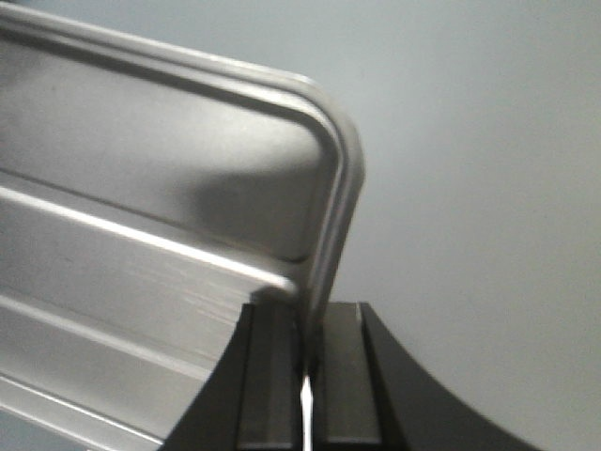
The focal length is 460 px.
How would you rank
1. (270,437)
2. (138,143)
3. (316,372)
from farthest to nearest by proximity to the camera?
(138,143) → (316,372) → (270,437)

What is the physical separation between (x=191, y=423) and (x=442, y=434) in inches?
1.47

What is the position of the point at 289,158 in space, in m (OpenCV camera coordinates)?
(-0.002, -0.013, 0.112)

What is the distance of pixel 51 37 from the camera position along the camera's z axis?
11.7cm

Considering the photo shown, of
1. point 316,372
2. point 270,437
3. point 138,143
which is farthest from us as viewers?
point 138,143

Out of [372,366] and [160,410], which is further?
[160,410]

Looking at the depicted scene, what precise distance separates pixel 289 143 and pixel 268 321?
42mm

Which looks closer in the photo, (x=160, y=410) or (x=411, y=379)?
(x=411, y=379)

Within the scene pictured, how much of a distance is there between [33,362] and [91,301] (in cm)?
3.3

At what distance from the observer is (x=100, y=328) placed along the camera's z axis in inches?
5.69

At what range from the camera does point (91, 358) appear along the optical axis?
146 mm

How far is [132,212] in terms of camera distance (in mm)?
131

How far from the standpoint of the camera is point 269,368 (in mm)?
89

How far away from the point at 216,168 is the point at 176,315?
0.046m

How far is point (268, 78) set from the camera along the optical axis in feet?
0.351

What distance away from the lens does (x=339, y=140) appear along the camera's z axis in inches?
4.20

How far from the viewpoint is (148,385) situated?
0.143 metres

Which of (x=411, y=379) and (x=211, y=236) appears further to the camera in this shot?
(x=211, y=236)

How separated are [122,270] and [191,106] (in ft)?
0.174

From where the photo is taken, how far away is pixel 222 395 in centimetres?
8.0

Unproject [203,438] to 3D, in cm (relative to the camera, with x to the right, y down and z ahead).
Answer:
(-1.4, 3.4, 6.9)

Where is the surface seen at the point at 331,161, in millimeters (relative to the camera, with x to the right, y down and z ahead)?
(7, -12, 110)

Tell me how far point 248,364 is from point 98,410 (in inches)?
3.44
